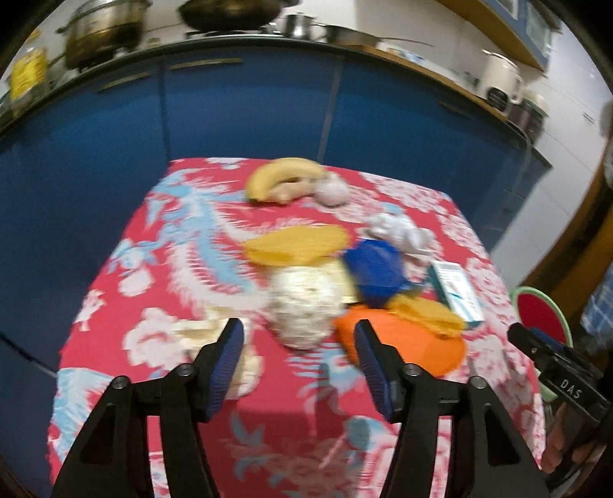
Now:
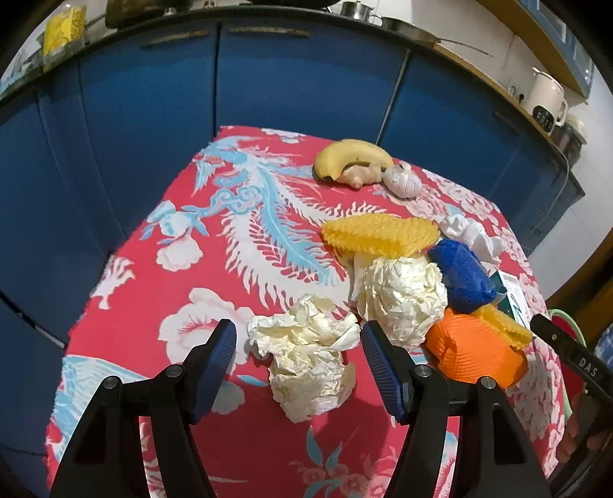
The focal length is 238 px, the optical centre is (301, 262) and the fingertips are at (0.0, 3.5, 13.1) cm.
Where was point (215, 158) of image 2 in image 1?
[163, 194]
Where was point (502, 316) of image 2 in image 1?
[423, 306]
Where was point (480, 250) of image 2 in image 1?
[406, 244]
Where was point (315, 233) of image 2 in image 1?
[242, 252]
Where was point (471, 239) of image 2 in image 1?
[396, 235]
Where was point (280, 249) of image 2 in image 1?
[211, 270]
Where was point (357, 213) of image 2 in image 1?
[280, 228]
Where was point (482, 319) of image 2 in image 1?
[397, 311]
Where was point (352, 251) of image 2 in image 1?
[264, 264]
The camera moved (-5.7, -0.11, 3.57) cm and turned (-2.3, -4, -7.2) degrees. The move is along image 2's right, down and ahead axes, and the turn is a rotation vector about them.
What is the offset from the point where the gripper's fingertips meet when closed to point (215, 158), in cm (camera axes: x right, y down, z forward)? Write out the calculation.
Same point in image 1: (163, 194)
Lens distortion: too large to triangulate
Estimated depth: about 27.8 cm
Right of the camera: about -11.4 cm
Down from the camera: about -13.8 cm
From the fingertips = (right, down, depth) - fingertips = (-11.4, -13.8, 27.8) - (0.0, 3.5, 13.1) = (-11.4, -17.3, 14.7) cm
Between the fingers? no
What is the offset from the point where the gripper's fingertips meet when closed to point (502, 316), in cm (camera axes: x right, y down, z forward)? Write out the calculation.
Same point in image 1: (423, 306)
Lens distortion: too large to triangulate
Estimated depth: about 15.2 cm
Right of the camera: about 18.0 cm
Down from the camera: about 4.9 cm
From the fingertips = (right, down, depth) - fingertips = (18.0, 4.9, 15.2) - (0.0, 3.5, 13.1) = (18.0, 1.4, 2.1) cm
Between the fingers? no
